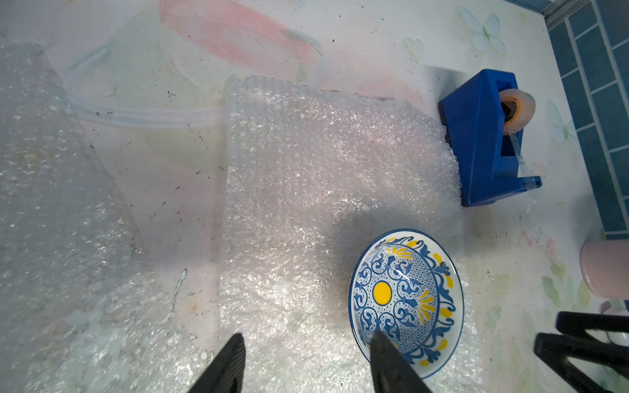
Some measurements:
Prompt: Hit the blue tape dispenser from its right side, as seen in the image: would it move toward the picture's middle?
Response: yes

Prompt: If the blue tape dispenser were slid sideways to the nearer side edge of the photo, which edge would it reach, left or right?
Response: right

